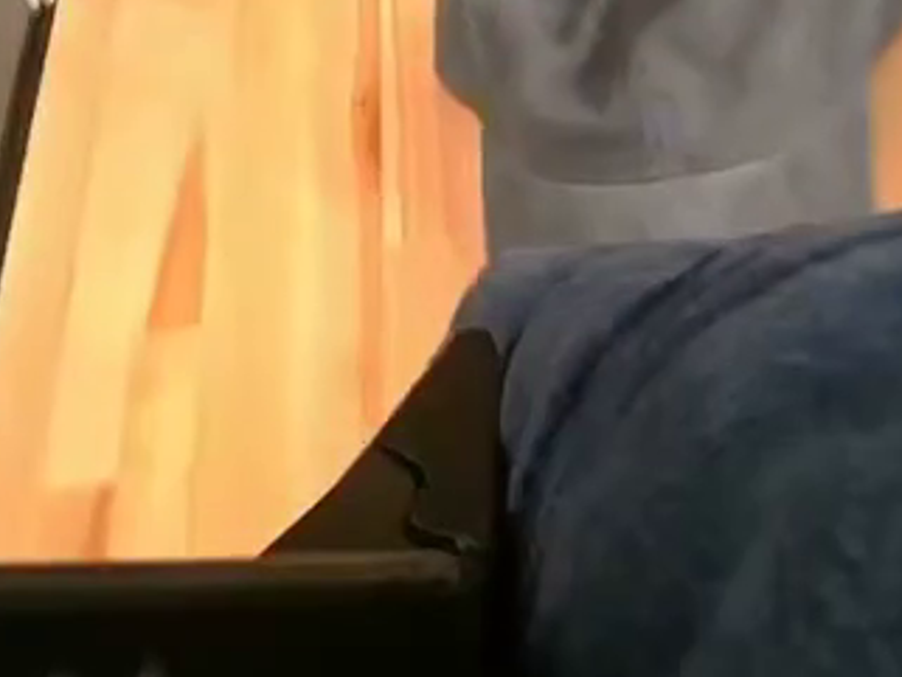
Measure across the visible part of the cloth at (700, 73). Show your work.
Real size ≈ 16.2 cm
Endpoints: (480, 119), (893, 34)
Size in pixels = √((893 - 480)² + (119 - 34)²) = 422 px
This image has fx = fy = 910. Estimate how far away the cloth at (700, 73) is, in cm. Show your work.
Distance from the camera = focal length · real size / size in pixels = 910 · 16.2 / 422 = 34.9 cm
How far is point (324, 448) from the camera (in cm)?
37.9
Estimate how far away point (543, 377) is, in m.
0.09
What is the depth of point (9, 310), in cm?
48.5
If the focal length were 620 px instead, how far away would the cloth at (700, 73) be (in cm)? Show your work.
Distance from the camera = focal length · real size / size in pixels = 620 · 16.2 / 422 = 23.8 cm
